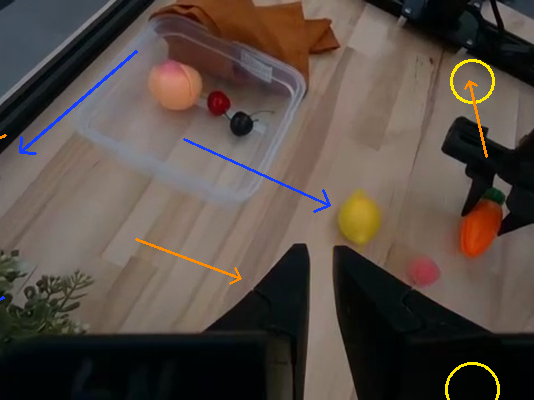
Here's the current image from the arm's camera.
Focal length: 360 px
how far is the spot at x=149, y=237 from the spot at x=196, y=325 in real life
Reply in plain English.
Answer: Roughly 9.1 centimetres in a straight line.
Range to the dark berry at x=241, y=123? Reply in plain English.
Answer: It's roughly 38.9 centimetres from the lens.
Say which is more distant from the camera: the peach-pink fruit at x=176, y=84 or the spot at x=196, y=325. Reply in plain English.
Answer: The peach-pink fruit at x=176, y=84 is further.
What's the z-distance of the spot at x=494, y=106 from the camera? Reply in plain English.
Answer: About 51.2 centimetres from the camera.
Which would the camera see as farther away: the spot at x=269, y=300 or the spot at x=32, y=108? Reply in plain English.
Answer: Probably the spot at x=32, y=108.
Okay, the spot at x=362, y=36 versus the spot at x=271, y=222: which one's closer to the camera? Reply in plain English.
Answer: The spot at x=271, y=222.
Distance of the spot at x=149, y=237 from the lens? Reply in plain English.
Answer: It's 33.9 centimetres away.
